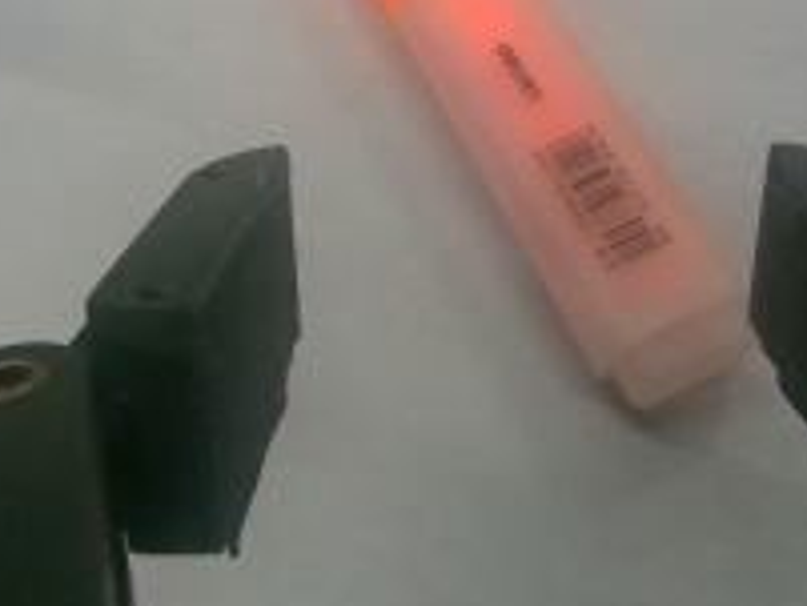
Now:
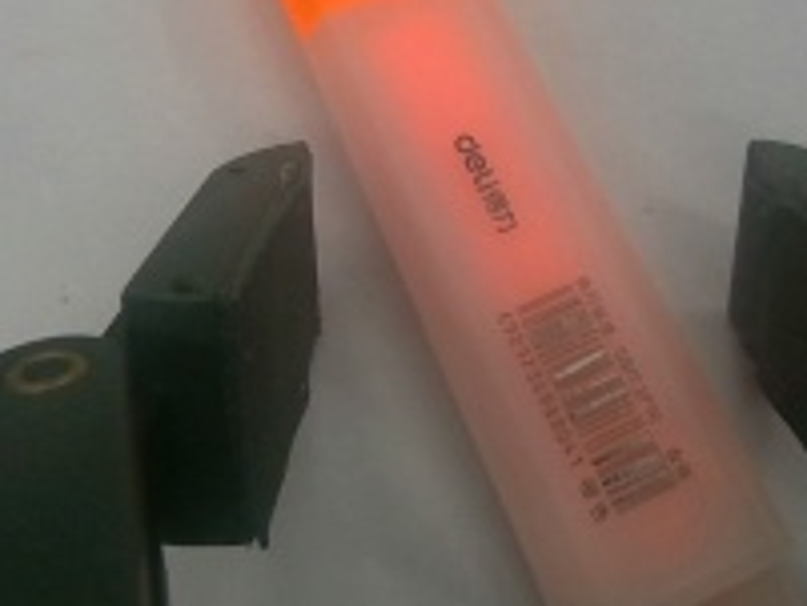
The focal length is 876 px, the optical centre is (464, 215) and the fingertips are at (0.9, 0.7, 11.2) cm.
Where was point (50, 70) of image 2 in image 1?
[206, 46]
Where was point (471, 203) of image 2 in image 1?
[509, 86]
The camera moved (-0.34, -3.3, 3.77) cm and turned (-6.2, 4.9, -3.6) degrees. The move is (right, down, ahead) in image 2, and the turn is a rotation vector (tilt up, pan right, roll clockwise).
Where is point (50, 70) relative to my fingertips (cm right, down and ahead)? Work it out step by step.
Match in image 1: (206, 46)
Lens distortion: small
Without the rotation = (206, 46) rotated by (6.2, -4.9, 3.6) degrees = (128, -81)
Parallax in y = -81 - 70 = -151 px
Pixels from centre = -81 - 215 = -296 px
Depth = (focal length * move down - pixels from centre * move ahead) / parallax = (876 * (-3.3) - (-296) * 3.77) / (-151) = (-2890.8 - (-1115.92)) / (-151) = -1774.88 / (-151) = 11.8 cm
Right of the camera = (x - centre x) * depth / focal length = (50 - 464) * 11.8 / 876 = -5.6 cm
Down from the camera = (y - centre y) * depth / focal length = (70 - 215) * 11.8 / 876 = -2.0 cm
Offset = (right, down, depth) - fingertips = (-5.6, -2.0, 11.8) - (0.9, 0.7, 11.2) = (-6.5, -2.7, 0.6) cm
Between the fingers? no
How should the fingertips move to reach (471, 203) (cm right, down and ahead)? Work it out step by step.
Match in image 1: (509, 86)
Lens distortion: small
Without the rotation = (509, 86) rotated by (6.2, -4.9, 3.6) degrees = (445, -12)
Parallax in y = -12 - 203 = -215 px
Pixels from centre = -12 - 215 = -227 px
Depth = (focal length * move down - pixels from centre * move ahead) / parallax = (876 * (-3.3) - (-227) * 3.77) / (-215) = (-2890.8 - (-855.79)) / (-215) = -2035.01 / (-215) = 9.5 cm
Right of the camera = (x - centre x) * depth / focal length = (471 - 464) * 9.5 / 876 = 0.1 cm
Down from the camera = (y - centre y) * depth / focal length = (203 - 215) * 9.5 / 876 = -0.1 cm
Offset = (right, down, depth) - fingertips = (0.1, -0.1, 9.5) - (0.9, 0.7, 11.2) = (-0.8, -0.8, -1.7) cm
Between the fingers? maybe
